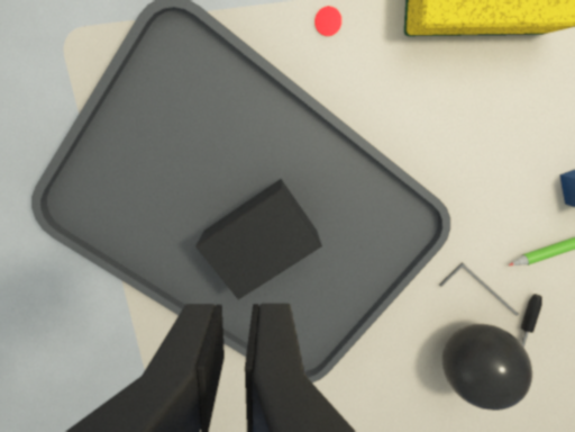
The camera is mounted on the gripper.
Of the pen seen at (546, 252) and the block seen at (258, 240), the one nearer the lens is the block.
The camera is separated from the tray seen at (209, 155) by 30.0cm.
The z-distance from the camera to the hex key seen at (481, 282) is 33.7cm.
Between the plug seen at (531, 316) and the surface at (171, 125), the one more in the foreground is the surface at (171, 125).
As far as I can tell, the ball seen at (486, 367) is 29.6cm from the camera.
As far as I can tell, the coin seen at (328, 20) is 27.8cm from the camera.
The hex key seen at (481, 282) lies at a distance from the block seen at (258, 240) of about 19.7cm.
Seen from the camera, the surface at (219, 396) lies at a depth of 36.5cm.
